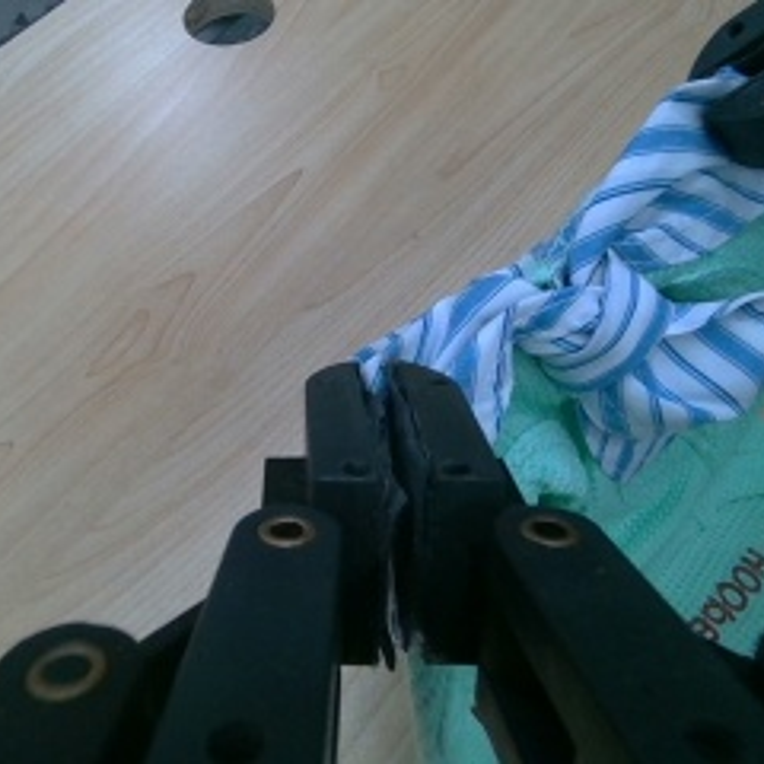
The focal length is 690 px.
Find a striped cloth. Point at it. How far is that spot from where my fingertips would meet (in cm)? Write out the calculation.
Where the fingertips would meet: pixel (361, 428), depth: about 11.4 cm
Striped cloth: pixel (666, 364), depth: about 11.7 cm
Ahead = object depth - fingertip depth = 11.7 - 11.4 = 0.3 cm
Right of the fingertips: about 5.2 cm
Down from the fingertips: about -1.1 cm
Straight-line distance = sqrt(ahead^2 + right^2 + down^2) = sqrt(0.3^2 + 5.2^2 + (-1.1)^2) = 5.3 cm
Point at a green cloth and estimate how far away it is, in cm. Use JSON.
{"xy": [749, 514], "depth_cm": 20.7}
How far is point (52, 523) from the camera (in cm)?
24.7
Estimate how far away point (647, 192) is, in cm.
11.8
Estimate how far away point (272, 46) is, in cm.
35.1
